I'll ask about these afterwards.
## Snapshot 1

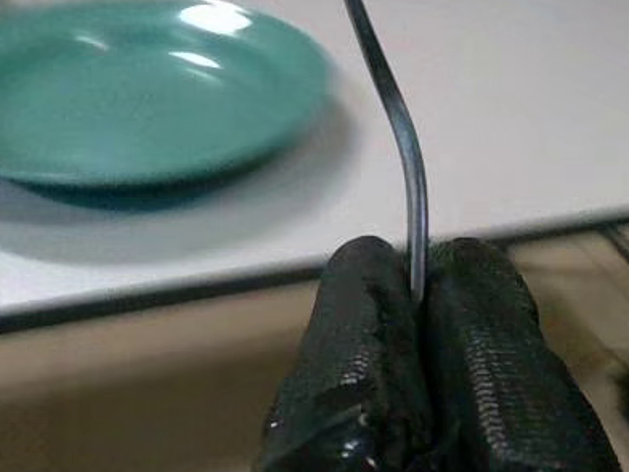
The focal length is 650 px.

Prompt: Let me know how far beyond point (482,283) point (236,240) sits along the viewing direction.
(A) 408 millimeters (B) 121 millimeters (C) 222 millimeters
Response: (C) 222 millimeters

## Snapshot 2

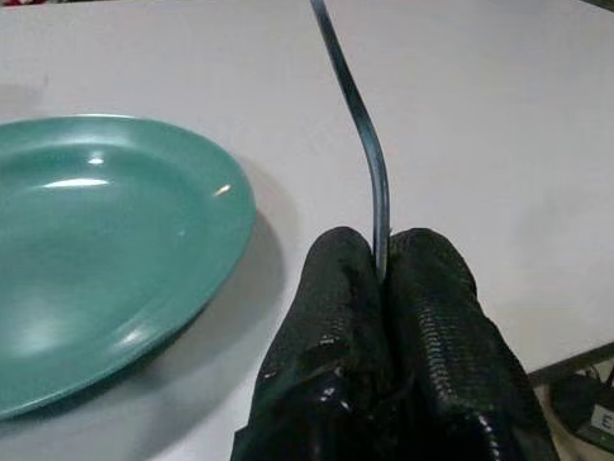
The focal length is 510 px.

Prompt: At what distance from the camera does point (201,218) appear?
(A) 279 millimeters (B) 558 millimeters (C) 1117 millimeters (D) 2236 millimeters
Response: (A) 279 millimeters

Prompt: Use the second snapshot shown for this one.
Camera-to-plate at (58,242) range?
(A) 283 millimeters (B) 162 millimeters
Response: (A) 283 millimeters

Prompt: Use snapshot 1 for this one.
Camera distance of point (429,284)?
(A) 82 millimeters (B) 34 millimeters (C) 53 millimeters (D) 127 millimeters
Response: (A) 82 millimeters

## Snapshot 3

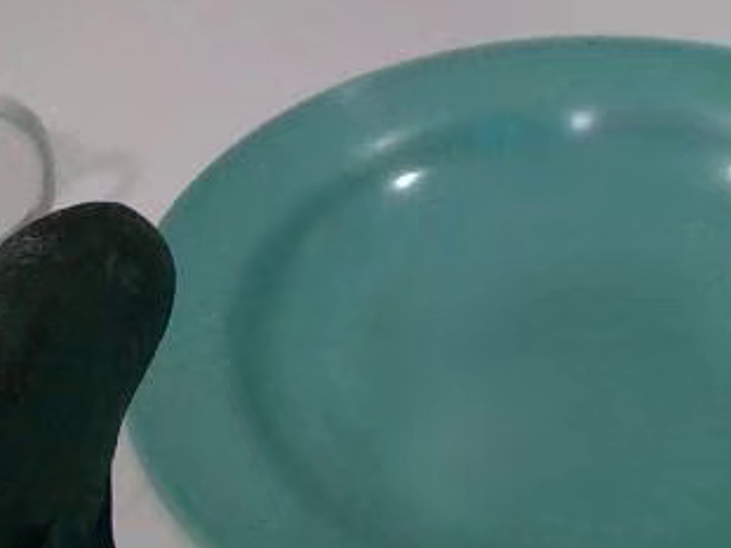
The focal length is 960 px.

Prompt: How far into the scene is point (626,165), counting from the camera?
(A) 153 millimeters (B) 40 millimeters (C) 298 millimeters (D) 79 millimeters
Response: (C) 298 millimeters

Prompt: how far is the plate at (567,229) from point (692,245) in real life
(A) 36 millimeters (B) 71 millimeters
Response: (A) 36 millimeters

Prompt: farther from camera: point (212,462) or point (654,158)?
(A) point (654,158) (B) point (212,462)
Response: (A) point (654,158)

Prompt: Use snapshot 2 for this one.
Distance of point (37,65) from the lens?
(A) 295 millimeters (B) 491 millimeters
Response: (B) 491 millimeters

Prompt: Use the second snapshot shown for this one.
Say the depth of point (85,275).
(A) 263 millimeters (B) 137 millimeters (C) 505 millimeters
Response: (A) 263 millimeters

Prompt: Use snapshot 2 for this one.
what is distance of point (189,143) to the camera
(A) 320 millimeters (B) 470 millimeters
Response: (A) 320 millimeters

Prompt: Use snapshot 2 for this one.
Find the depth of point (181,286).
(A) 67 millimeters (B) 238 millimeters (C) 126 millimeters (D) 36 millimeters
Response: (B) 238 millimeters

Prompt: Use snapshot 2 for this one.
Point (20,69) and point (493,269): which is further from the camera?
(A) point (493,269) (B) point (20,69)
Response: (B) point (20,69)

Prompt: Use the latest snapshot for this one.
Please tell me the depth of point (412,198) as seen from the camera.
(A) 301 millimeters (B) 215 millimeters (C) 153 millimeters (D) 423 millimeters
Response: (A) 301 millimeters

